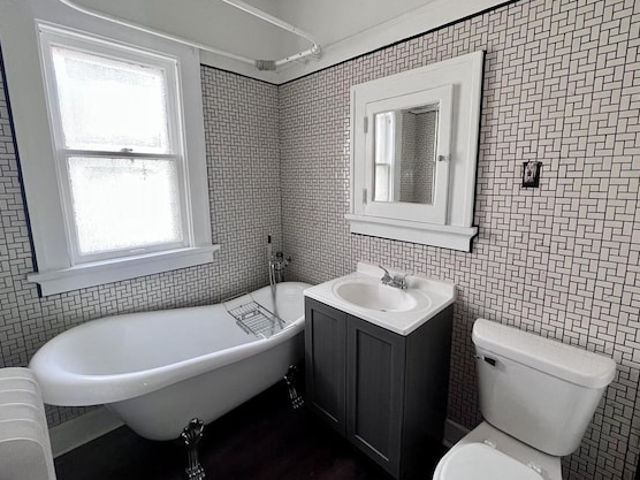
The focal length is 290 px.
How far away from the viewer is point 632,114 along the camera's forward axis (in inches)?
39.3

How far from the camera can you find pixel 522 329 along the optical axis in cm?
137

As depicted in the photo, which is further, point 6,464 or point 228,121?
point 228,121

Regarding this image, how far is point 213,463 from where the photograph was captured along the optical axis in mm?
1620

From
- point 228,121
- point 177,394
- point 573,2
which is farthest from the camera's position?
point 228,121

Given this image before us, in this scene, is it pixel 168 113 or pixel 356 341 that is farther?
pixel 168 113

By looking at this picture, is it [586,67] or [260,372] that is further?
[260,372]

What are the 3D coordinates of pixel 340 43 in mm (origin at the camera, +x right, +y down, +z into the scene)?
(137, -1297, 1857)

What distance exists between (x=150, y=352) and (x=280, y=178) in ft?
5.12

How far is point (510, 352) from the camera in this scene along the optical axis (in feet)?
4.00

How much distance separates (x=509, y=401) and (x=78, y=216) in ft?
7.87

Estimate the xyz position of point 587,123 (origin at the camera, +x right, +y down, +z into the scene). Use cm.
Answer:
(106, -46, 109)

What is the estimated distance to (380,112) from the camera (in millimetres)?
1687

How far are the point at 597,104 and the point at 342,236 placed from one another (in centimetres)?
147

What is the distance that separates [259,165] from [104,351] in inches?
61.7

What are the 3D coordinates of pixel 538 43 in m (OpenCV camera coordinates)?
(0.92, -0.83, 1.15)

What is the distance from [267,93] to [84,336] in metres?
2.01

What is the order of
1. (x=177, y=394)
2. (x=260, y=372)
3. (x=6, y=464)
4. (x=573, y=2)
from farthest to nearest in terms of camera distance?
(x=260, y=372)
(x=177, y=394)
(x=573, y=2)
(x=6, y=464)

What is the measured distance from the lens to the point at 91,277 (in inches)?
69.3

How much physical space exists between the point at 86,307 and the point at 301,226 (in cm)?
145

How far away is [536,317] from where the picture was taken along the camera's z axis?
1322mm

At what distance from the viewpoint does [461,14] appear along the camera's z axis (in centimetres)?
133

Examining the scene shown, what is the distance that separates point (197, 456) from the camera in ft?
5.21
